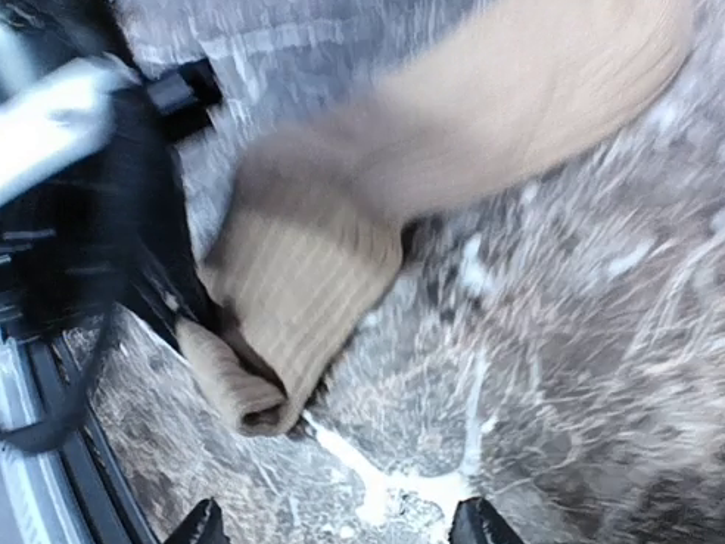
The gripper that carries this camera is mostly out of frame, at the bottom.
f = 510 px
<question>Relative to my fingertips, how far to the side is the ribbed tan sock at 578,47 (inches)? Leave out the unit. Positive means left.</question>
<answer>-3.3</answer>
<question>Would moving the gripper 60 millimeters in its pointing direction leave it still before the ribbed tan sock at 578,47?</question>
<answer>yes</answer>
